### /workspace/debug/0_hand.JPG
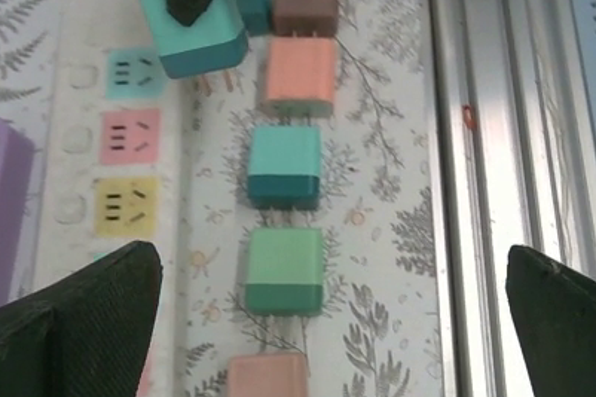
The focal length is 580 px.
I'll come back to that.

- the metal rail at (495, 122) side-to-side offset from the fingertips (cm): right 10.3
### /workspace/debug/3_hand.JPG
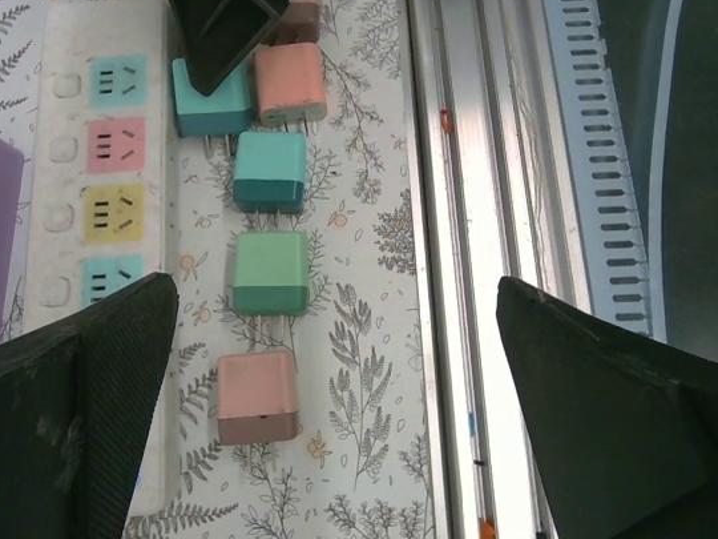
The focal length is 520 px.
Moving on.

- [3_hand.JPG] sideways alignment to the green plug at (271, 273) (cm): left 3.4
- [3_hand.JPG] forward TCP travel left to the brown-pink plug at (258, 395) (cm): 2.3
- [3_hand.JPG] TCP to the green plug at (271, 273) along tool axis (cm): 8.1
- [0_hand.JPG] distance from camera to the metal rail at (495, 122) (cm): 36.5
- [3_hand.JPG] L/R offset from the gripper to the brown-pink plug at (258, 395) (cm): left 3.9
